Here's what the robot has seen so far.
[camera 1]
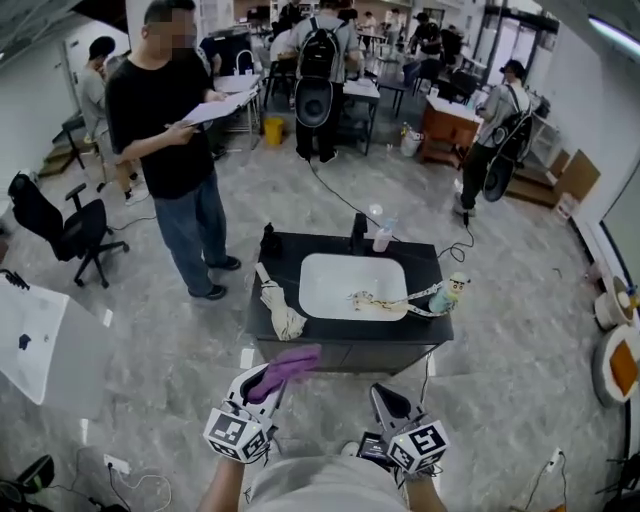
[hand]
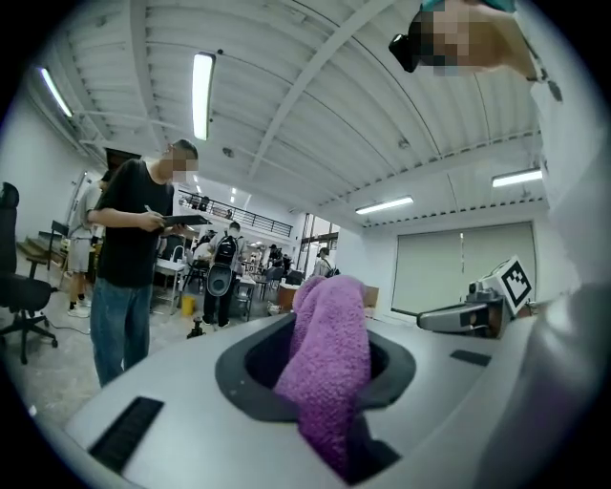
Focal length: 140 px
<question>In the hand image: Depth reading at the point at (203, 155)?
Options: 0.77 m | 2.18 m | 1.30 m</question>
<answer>2.18 m</answer>
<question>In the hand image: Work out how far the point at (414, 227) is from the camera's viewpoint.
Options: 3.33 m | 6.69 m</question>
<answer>3.33 m</answer>
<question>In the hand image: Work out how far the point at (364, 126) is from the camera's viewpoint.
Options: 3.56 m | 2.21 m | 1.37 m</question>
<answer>1.37 m</answer>
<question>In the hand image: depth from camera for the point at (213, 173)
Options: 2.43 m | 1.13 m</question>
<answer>2.43 m</answer>
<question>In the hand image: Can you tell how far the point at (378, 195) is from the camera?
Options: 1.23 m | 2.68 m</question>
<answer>2.68 m</answer>
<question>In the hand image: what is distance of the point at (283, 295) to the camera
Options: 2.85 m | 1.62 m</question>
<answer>2.85 m</answer>
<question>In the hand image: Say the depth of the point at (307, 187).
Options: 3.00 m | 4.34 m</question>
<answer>3.00 m</answer>
